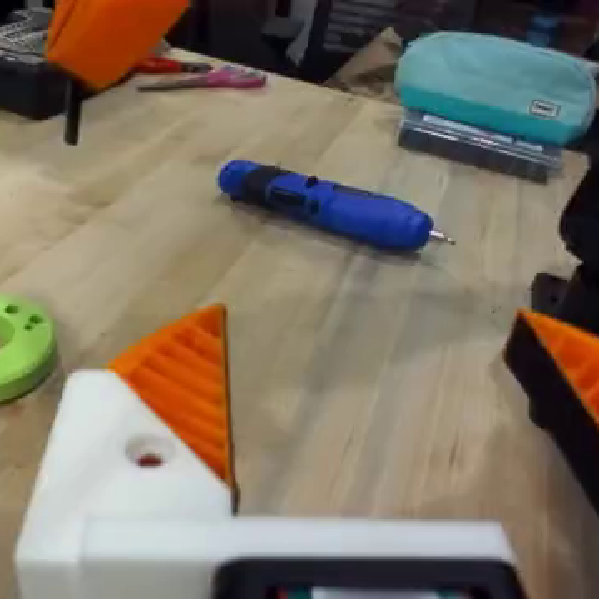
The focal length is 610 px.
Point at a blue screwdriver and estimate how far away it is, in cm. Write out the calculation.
Pixel: (370, 217)
Endpoints: (220, 174), (452, 241)
Span in pixels = √((452 - 220)² + (241 - 174)²) = 241 px
Real span ≈ 22.8 cm
Distance from the camera = focal length × real span / span in pixels = 610 × 22.8 / 241 = 57.7 cm
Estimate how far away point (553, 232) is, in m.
0.642
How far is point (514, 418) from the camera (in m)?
0.411
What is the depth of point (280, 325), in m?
0.456
